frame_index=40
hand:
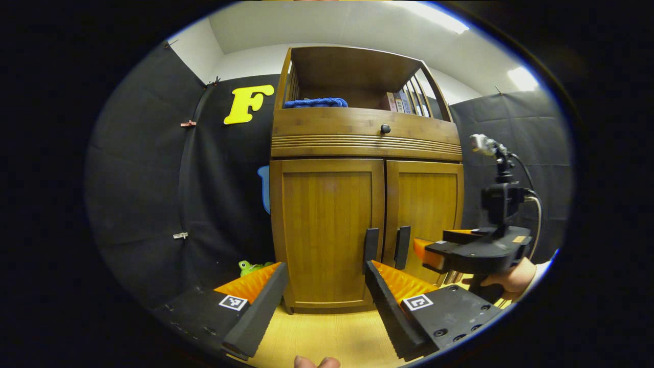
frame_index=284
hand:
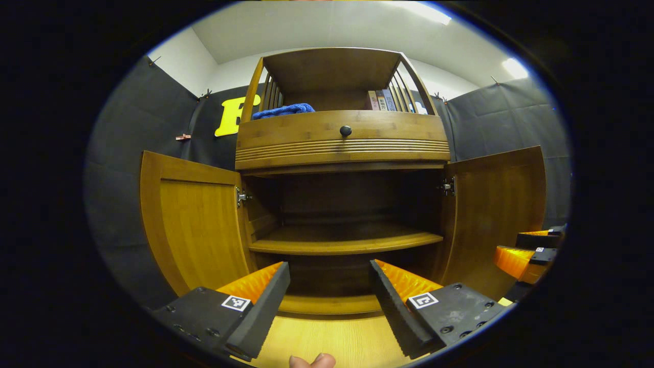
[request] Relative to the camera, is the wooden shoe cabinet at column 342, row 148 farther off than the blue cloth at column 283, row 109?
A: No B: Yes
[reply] A: No
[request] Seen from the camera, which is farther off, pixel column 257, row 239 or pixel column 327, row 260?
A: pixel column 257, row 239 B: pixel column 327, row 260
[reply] B: pixel column 327, row 260
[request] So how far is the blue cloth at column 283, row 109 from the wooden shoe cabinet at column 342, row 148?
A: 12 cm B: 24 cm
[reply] B: 24 cm
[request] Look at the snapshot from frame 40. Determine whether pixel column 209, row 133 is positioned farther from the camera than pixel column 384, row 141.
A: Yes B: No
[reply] A: Yes
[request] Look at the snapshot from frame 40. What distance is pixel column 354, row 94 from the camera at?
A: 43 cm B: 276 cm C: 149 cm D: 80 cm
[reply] D: 80 cm
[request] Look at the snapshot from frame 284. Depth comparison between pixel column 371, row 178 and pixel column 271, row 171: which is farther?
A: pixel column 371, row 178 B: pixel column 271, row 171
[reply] A: pixel column 371, row 178
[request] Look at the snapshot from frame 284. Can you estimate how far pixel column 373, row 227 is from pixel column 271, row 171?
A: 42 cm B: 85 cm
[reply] A: 42 cm
